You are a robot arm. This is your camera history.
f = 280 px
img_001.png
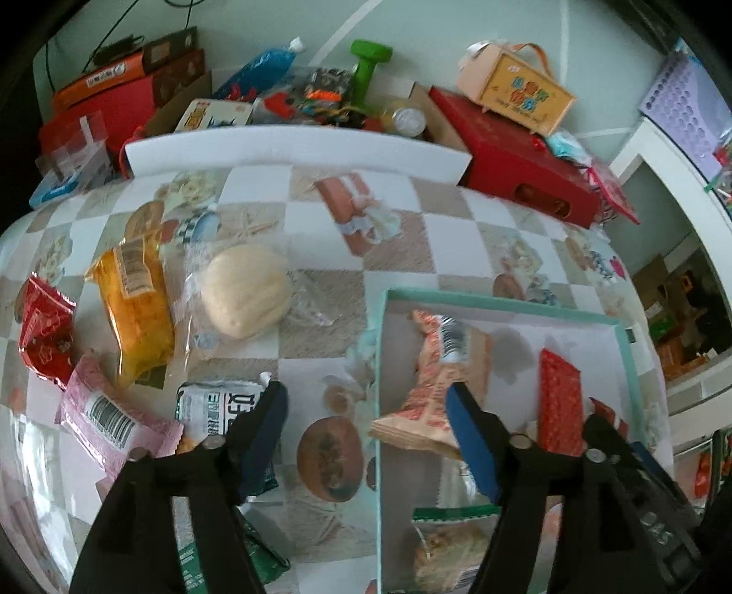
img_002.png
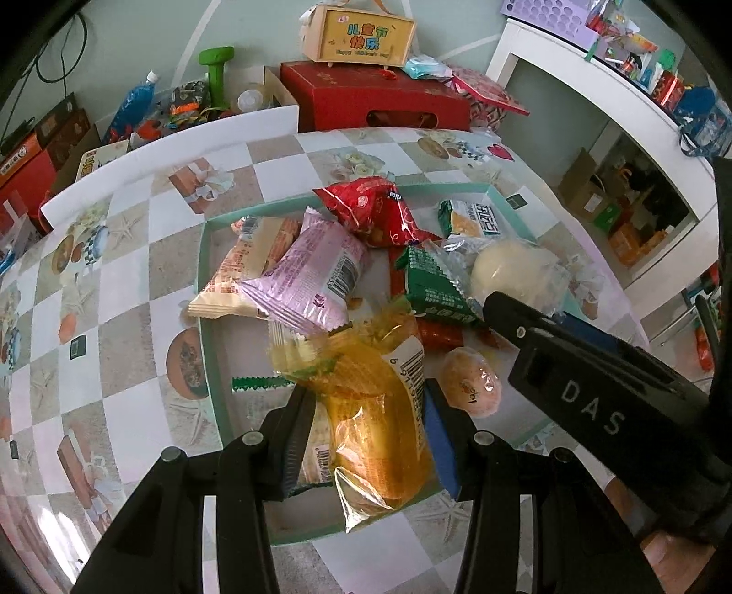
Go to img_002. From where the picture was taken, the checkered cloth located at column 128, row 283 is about 18 cm away.
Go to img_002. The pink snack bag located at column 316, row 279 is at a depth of 14 cm.
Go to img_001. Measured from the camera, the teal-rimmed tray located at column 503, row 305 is 20 cm away.
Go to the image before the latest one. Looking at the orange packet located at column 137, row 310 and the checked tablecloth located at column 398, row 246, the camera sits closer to the orange packet.
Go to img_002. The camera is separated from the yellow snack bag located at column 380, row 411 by 10 cm.
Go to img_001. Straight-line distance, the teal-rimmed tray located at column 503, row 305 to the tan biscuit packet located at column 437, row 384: 11 cm.
